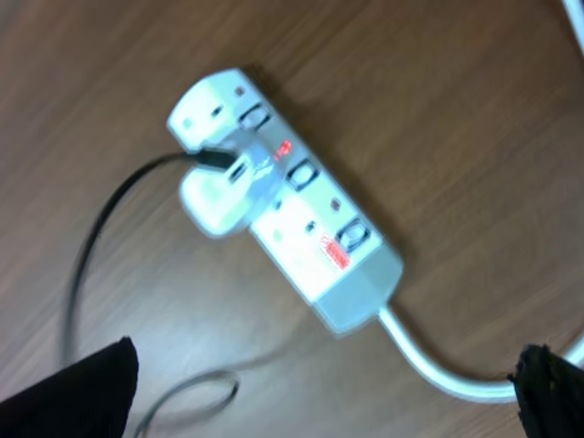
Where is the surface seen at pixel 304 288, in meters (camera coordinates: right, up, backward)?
(0.010, -0.048, -0.272)

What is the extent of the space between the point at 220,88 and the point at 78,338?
0.263m

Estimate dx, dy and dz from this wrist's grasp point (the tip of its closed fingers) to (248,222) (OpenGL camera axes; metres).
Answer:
(-0.037, 0.033, -0.178)

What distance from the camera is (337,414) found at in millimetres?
292

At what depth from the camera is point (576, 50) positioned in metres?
0.228

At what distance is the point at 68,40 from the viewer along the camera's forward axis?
1.202 ft

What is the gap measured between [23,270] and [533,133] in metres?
0.449

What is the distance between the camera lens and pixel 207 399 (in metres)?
0.331

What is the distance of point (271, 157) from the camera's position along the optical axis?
0.810 feet

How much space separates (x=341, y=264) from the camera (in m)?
0.260

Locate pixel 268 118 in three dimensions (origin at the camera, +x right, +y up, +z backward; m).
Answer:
(-0.016, 0.071, -0.281)

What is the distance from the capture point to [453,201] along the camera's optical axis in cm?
25.7

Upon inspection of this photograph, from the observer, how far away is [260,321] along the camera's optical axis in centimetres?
31.1

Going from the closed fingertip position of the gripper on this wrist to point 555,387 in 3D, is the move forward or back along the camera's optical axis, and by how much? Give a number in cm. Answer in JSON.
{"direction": "back", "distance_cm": 2.0}

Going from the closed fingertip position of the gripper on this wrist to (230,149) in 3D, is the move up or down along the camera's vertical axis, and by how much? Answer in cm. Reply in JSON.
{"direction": "up", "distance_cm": 7.8}

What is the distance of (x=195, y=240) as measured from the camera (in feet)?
1.078

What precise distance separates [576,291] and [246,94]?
0.843ft

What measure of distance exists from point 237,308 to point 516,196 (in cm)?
21.9

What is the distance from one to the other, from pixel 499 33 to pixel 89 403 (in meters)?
0.285

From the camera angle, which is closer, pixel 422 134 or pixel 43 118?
pixel 422 134

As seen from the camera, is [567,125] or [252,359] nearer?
[567,125]

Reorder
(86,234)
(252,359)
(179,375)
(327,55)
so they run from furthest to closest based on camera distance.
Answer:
(86,234) → (179,375) → (252,359) → (327,55)

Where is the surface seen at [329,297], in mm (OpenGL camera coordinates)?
(26, -53, -266)

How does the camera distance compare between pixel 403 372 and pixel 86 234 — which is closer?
pixel 403 372

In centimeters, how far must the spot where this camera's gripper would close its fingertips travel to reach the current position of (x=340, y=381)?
21.5

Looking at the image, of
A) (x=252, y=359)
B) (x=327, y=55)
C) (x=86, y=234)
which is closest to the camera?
(x=327, y=55)

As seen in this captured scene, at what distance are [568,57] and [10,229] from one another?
1.590 feet
